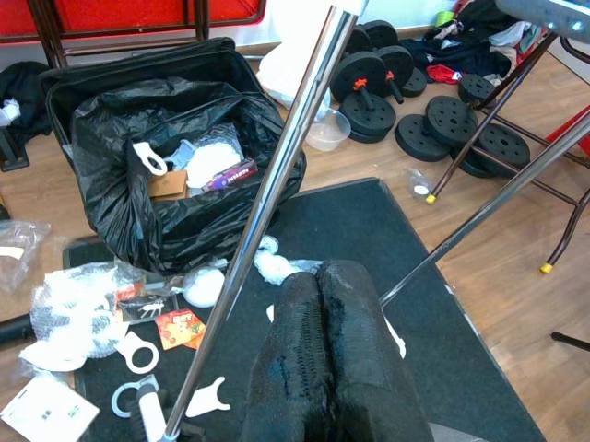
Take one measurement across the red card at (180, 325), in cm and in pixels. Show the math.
True size ≈ 7.0 cm
Edges: (180, 310), (180, 345)
Size in the image = 345 - 310 = 35 px
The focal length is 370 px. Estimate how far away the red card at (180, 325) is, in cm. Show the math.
Distance from the camera = focal length · true size / size in the image = 370 · 7.0 / 35 = 74.0 cm
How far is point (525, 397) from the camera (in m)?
0.905
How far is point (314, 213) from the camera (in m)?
1.009
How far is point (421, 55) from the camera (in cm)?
148.1
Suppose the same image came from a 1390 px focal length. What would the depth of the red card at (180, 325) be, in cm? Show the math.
Distance from the camera = focal length · true size / size in the image = 1390 · 7.0 / 35 = 278.0 cm
